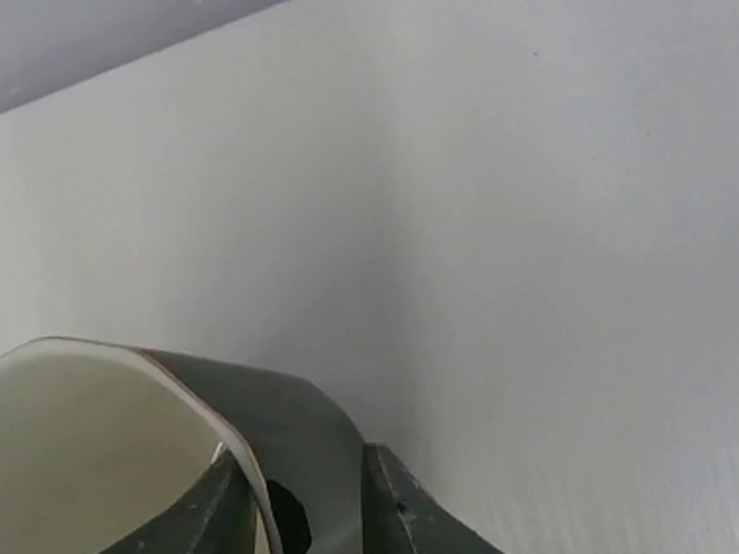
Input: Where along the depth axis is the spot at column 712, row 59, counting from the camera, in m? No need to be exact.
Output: Looks like 0.22 m.
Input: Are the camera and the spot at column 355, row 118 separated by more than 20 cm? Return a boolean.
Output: true
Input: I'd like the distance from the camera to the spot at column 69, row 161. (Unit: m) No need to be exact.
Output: 0.27 m from the camera.
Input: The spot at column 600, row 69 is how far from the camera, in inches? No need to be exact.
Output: I'd say 9 in.
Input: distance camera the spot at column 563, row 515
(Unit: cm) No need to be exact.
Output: It's 21 cm away.
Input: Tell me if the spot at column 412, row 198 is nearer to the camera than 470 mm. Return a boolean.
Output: true
